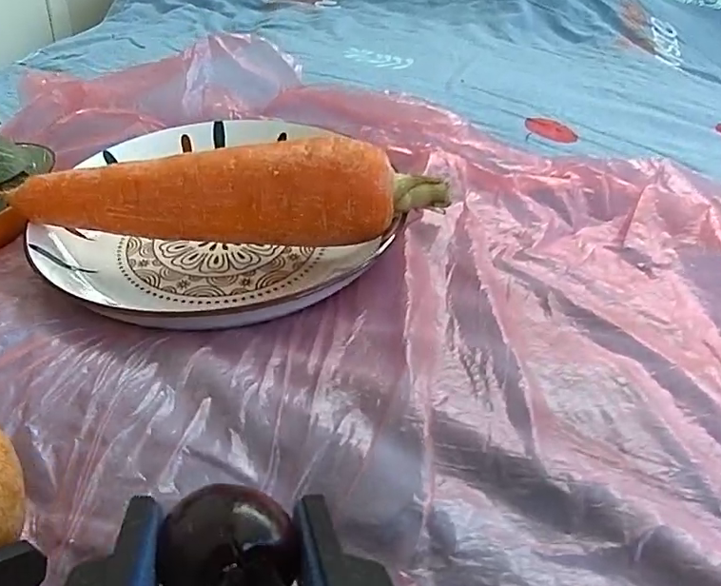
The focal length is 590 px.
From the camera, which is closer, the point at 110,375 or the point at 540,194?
the point at 110,375

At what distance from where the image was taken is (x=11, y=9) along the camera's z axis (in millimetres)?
947

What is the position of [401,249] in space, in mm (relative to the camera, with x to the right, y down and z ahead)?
(18, -19, 256)

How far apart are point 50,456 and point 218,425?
0.06m

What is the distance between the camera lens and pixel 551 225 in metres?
0.29

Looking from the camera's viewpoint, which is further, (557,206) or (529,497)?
(557,206)

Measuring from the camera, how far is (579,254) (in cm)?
27.2

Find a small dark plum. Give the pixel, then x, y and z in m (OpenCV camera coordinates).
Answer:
[231, 565], at (-0.022, 0.050, 0.097)

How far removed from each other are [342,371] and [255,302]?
0.05 metres

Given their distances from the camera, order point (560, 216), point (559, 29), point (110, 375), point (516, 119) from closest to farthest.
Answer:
point (110, 375) < point (560, 216) < point (516, 119) < point (559, 29)

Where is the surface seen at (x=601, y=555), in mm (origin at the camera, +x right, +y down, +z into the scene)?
(70, 68, 140)

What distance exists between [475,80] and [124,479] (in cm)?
46.0

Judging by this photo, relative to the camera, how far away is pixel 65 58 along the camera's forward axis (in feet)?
2.08

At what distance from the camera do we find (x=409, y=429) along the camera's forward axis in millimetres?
177

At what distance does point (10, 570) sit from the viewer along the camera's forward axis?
0.11 m

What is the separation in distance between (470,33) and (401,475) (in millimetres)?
683

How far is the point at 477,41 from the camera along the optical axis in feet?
2.20

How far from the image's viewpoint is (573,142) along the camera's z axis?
39.5cm
